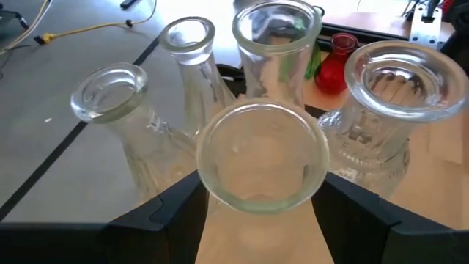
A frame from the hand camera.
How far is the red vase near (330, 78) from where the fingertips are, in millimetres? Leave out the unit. 376
